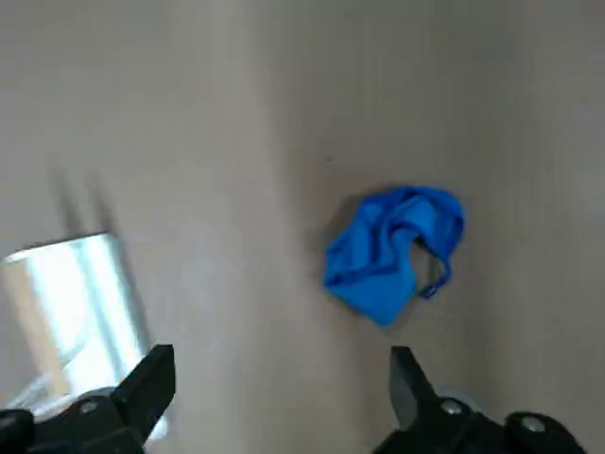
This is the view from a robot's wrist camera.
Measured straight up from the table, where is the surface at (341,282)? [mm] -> 20 millimeters
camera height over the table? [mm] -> 387 millimeters
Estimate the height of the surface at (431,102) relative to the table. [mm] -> 0 millimeters
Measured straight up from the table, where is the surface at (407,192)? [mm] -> 16 millimeters
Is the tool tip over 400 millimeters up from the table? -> no
